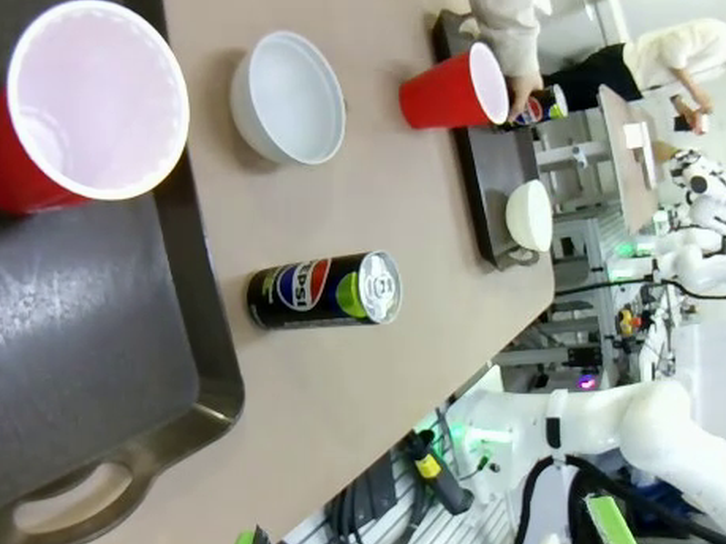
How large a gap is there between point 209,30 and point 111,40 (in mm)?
199

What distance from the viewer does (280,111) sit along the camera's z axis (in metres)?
0.48

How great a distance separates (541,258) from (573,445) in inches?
14.01

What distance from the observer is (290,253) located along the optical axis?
49.2 centimetres

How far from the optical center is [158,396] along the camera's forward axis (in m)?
0.36

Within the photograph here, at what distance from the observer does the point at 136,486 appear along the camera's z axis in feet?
1.01

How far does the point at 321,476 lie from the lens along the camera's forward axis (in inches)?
19.10

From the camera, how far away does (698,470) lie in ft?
2.47

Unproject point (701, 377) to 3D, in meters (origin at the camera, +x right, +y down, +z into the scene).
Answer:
(1.447, 0.436, 2.131)

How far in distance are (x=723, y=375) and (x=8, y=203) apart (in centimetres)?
255.4

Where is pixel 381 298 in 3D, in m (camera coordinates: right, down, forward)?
(0.013, 0.018, 0.395)

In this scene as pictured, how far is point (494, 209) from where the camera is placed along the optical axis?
0.87 metres

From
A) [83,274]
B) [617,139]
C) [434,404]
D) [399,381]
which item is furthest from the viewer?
[617,139]

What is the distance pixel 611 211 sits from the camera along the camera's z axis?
258.2 centimetres

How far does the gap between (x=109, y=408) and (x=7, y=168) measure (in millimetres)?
168

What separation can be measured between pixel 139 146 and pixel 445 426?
79.2 centimetres

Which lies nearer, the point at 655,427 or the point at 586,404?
the point at 655,427

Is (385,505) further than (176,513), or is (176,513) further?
(385,505)

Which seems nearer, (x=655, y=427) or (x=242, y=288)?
(x=242, y=288)

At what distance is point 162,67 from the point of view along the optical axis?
0.27m

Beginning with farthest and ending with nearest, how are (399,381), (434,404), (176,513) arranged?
(434,404), (399,381), (176,513)

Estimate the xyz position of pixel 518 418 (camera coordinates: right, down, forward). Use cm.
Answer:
(27.0, 25.4, 95.3)

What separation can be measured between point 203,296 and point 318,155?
0.16 m
